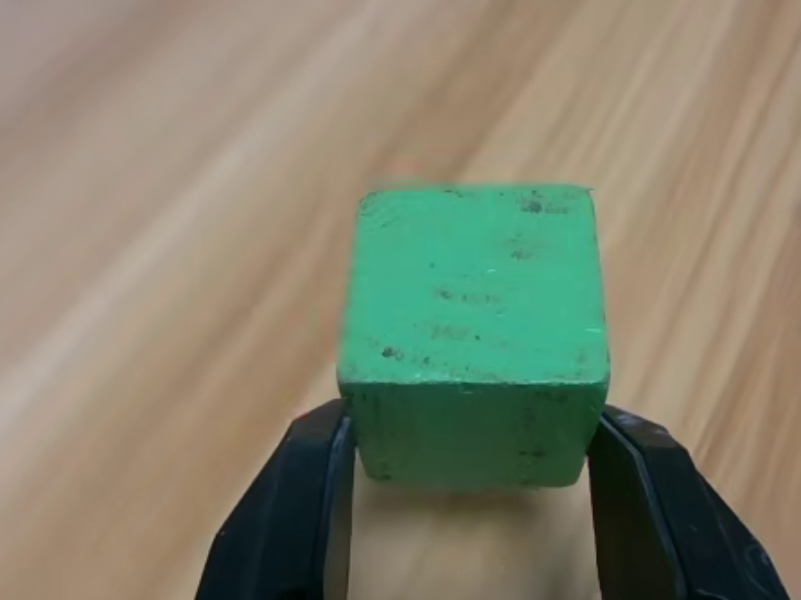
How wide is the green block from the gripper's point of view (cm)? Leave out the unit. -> 3.9
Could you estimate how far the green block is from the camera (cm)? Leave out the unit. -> 10.3
